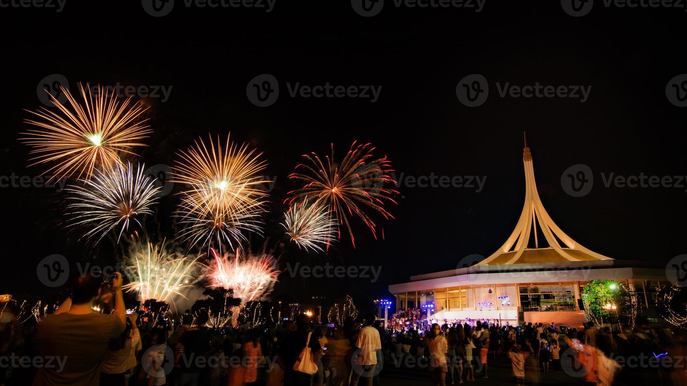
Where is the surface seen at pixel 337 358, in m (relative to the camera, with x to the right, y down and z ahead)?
(-0.12, 3.31, 7.85)

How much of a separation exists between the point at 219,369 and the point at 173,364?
160cm

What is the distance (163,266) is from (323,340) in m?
25.2

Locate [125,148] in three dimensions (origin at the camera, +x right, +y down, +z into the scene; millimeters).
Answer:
(-11821, -2403, 21281)

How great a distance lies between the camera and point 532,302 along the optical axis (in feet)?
158

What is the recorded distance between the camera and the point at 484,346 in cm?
1395

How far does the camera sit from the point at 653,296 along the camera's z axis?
1759 inches

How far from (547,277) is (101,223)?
150ft

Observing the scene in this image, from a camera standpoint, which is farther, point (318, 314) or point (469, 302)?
point (318, 314)

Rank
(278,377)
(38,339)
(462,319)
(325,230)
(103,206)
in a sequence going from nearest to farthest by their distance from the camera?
(38,339), (278,377), (103,206), (325,230), (462,319)

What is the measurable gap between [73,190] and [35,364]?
17.8m

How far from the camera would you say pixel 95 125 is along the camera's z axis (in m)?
19.1

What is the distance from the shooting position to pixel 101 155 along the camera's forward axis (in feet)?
64.1

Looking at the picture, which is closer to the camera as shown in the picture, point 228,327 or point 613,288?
point 228,327

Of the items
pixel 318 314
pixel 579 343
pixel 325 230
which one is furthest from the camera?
pixel 318 314

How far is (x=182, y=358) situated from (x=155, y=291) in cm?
2449

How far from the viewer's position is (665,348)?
728cm

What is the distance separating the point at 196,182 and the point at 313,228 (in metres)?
8.00

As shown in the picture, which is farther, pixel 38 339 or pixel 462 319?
pixel 462 319

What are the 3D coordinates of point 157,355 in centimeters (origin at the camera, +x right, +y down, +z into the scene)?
(-354, 310, 747)

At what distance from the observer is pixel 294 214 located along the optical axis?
87.8 ft

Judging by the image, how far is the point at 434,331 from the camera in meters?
10.2

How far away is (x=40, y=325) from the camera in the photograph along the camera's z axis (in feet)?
10.4
